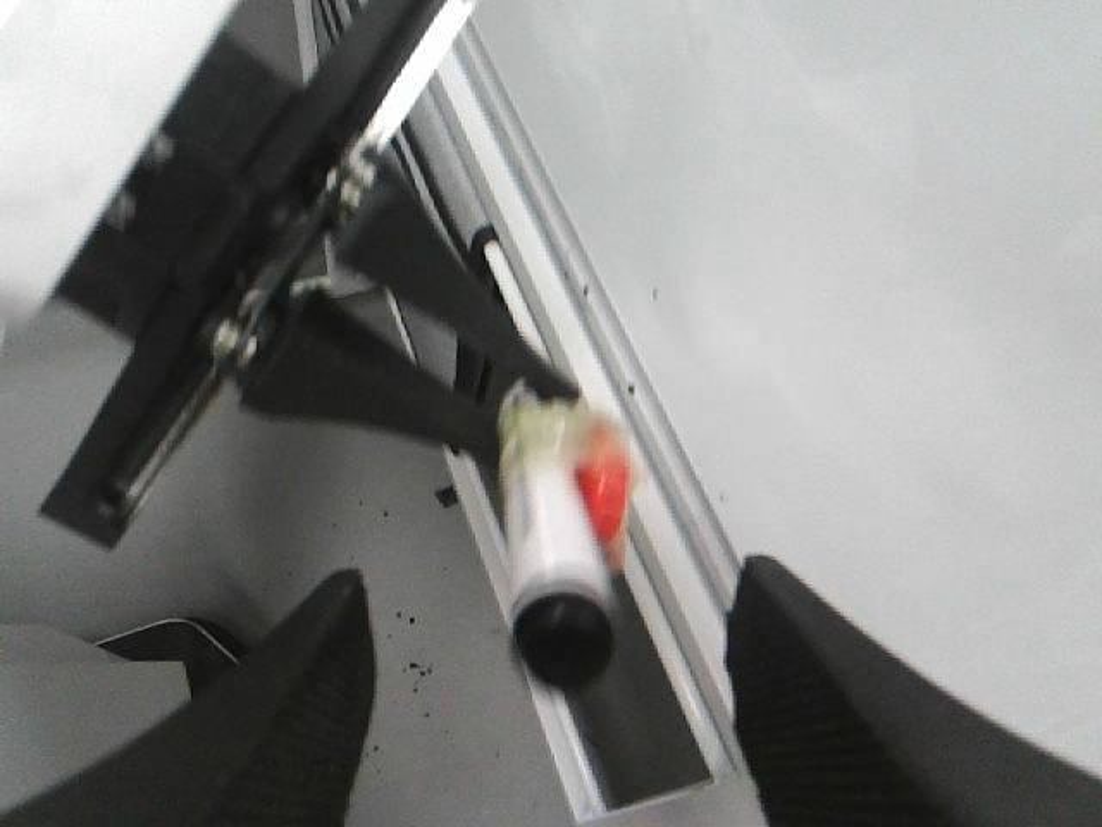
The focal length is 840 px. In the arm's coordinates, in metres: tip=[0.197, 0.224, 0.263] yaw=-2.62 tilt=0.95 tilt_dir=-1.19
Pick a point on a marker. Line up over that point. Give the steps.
Marker: at (553, 552)
Going straight down, the gripper lands at: (562, 624)
Gap right in the image: about -0.002 m
Gap up in the image: about 0.011 m
Image right, in the arm's axes = (cos(yaw), sin(yaw)) = (cos(-2.62), sin(-2.62)) = (-0.867, -0.498)
Image up, in the arm's axes = (-sin(yaw), cos(yaw)) = (0.498, -0.867)
Move = gap right * image right + gap up * image up = -0.002 * (-0.867, -0.498) + 0.011 * (0.498, -0.867) = (0.007, -0.009) m
New position = tip + move = (0.197, 0.224) + (0.007, -0.009) = (0.204, 0.215) m
Distance to move = sqrt(0.007^2 + (-0.009)^2) = 0.011 m
Lined up to begin with (within 0.02 m)? 0.011 < 0.02, so yes
